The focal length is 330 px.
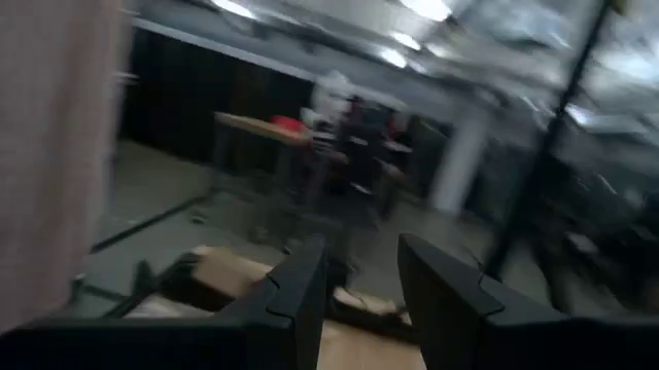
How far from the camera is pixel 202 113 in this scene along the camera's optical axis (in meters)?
4.69

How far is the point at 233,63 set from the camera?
4.60m

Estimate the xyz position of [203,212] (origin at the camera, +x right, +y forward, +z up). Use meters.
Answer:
(-1.200, 3.108, -0.228)

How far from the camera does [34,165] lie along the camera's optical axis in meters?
1.05

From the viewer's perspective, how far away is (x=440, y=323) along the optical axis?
76 millimetres

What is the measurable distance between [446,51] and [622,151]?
2783 millimetres

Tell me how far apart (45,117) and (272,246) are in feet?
6.97

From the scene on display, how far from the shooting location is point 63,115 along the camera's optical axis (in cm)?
109.0

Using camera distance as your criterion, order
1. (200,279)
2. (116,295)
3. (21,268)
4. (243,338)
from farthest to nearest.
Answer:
1. (116,295)
2. (21,268)
3. (200,279)
4. (243,338)

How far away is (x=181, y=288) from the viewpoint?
0.73 m

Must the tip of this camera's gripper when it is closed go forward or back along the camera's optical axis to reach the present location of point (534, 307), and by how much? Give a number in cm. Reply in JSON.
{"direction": "back", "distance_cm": 4.9}

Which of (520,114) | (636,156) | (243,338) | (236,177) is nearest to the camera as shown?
(243,338)

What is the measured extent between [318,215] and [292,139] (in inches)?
29.38

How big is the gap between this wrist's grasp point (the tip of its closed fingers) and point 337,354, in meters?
0.68

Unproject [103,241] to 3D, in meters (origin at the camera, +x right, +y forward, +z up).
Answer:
(-1.530, 2.211, -0.357)

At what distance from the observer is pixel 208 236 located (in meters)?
2.75

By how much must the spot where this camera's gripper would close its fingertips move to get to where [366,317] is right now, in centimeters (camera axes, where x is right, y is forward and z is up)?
(7.5, 71.8, -30.3)

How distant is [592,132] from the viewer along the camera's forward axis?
4.63 metres

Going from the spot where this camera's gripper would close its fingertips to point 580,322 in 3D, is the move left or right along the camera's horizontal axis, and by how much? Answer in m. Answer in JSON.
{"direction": "right", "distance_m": 0.019}

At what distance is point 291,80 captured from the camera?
4.67 meters

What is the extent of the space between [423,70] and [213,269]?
512.4 centimetres

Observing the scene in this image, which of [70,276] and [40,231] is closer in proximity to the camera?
[40,231]

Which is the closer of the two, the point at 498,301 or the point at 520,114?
the point at 498,301

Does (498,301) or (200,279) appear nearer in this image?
(498,301)

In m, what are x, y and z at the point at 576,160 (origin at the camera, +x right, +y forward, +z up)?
(3.524, 4.754, 0.390)

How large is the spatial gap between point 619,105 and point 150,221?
575.0cm

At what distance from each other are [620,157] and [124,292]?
19.274ft
